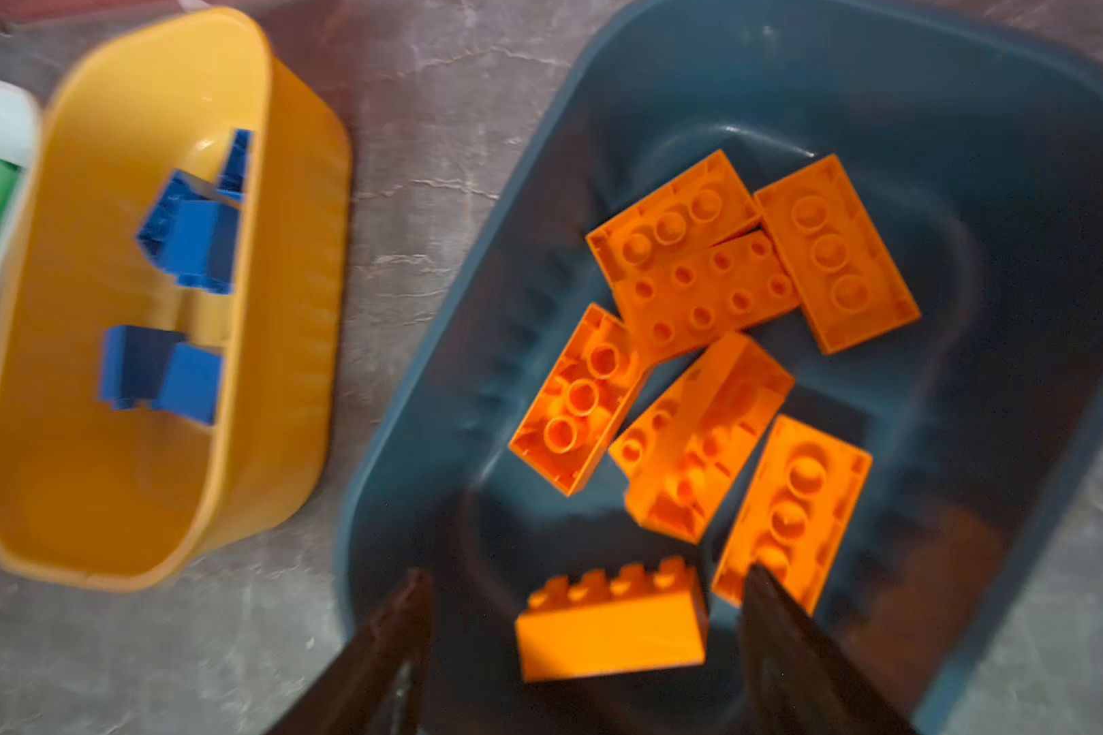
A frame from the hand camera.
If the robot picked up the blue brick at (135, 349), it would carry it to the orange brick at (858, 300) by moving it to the right in the frame.
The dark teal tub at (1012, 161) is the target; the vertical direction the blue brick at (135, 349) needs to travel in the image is up.
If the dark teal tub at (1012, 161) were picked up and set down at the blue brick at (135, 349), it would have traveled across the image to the left.
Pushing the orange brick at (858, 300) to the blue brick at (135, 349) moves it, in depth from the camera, farther
